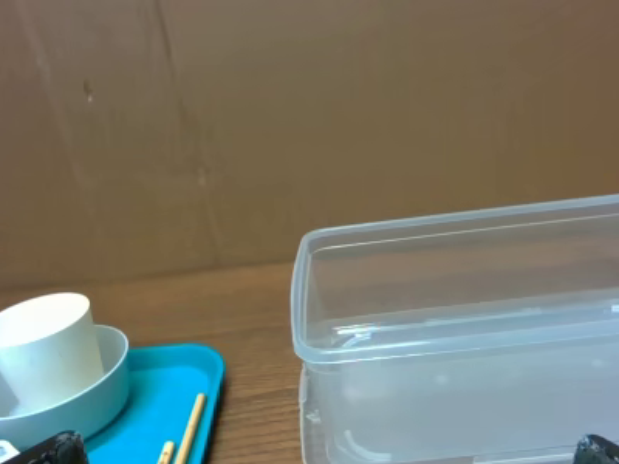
If this photo were printed on thin paper, held up to a light and viewed from the back, on which side would the cup be: left or right?
A) right
B) left
A
If this photo were rotated a quarter turn clockwise, which part would the cup end up in, top or bottom?
A) top
B) bottom
A
Swinging the camera right or left: which one points it more away from the white bowl at (85,412)?
A) left
B) right
B
